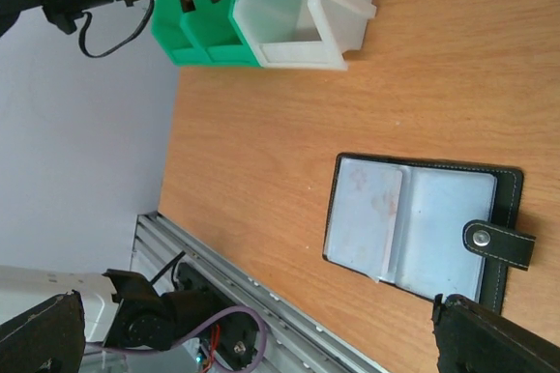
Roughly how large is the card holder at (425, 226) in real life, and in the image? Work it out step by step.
True size ≈ 16.3 cm
Edge pixels: (328, 217), (533, 243)
Size in pixels = √((533 − 328)² + (243 − 217)²) = 207 px
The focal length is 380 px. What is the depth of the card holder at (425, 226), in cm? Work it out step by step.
Depth = focal length × true size / size in pixels = 380 × 16.3 / 207 = 29.9 cm
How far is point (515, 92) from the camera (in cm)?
24.9
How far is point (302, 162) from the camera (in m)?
0.41
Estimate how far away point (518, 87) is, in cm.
24.8
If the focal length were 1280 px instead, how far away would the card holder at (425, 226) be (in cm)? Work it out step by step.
Depth = focal length × true size / size in pixels = 1280 × 16.3 / 207 = 100.8 cm
